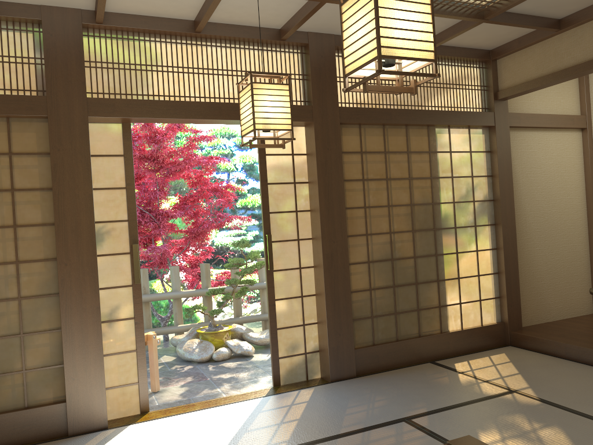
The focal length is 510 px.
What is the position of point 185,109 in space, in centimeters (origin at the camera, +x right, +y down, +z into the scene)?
(-85, -87, 395)

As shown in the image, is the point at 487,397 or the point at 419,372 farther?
the point at 419,372

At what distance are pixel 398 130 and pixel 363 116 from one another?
1.47ft

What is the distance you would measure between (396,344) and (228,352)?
78.6 inches

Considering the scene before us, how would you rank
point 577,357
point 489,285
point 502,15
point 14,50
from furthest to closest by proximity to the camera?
point 489,285, point 577,357, point 502,15, point 14,50

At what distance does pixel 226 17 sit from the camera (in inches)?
157

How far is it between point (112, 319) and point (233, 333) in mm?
2652

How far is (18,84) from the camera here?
3.57 meters

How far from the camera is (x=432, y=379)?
4.26 m

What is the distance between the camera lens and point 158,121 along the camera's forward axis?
3.99 metres

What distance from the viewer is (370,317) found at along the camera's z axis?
15.3 feet

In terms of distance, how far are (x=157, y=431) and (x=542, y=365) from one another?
322 centimetres

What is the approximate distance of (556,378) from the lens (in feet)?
13.5

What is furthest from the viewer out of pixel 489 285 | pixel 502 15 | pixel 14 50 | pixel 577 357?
pixel 489 285

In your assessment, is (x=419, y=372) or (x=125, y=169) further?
(x=419, y=372)

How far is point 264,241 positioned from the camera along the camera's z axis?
4.38 metres

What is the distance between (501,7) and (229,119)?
7.48 feet

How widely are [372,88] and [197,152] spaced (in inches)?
359

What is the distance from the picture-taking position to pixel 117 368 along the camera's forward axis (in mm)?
3887

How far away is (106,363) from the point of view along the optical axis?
3.86 metres

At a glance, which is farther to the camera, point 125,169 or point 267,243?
point 267,243

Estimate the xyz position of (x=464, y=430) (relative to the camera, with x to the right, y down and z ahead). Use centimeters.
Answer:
(105, 131, 323)

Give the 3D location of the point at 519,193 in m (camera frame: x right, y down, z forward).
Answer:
(2.34, -0.30, 5.40)
